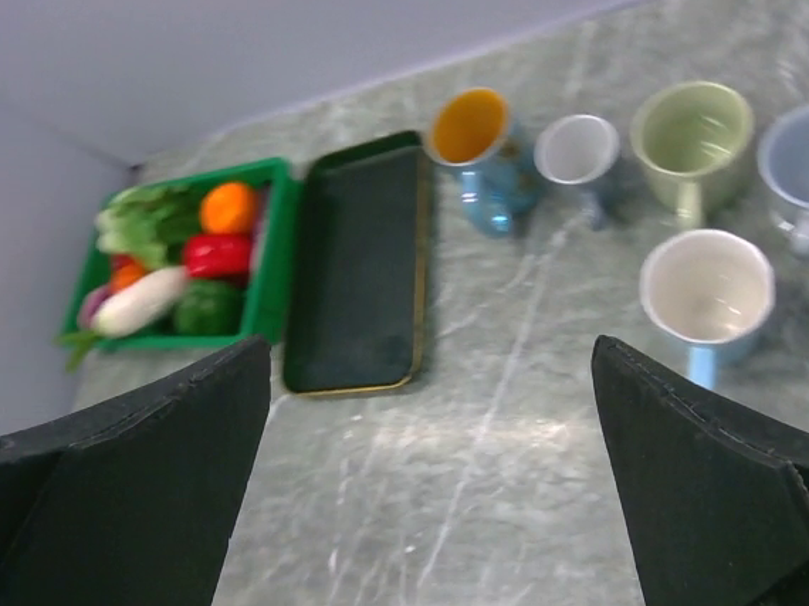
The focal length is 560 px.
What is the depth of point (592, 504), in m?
0.465
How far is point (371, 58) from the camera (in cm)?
73.5
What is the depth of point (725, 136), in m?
0.475
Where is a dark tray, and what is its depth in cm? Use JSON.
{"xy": [359, 290], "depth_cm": 65.0}
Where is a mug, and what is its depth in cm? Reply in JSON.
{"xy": [706, 281], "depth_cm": 41.2}
